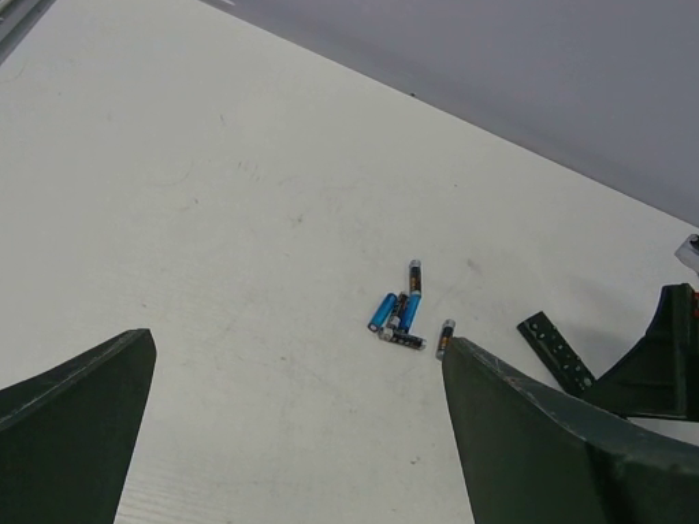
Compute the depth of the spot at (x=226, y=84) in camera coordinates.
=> 56.5 centimetres
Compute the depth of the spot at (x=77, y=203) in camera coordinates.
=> 40.5 centimetres
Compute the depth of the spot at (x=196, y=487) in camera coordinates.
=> 32.6 centimetres
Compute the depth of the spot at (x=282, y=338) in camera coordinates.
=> 41.7 centimetres
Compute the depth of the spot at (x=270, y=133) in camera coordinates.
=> 55.1 centimetres
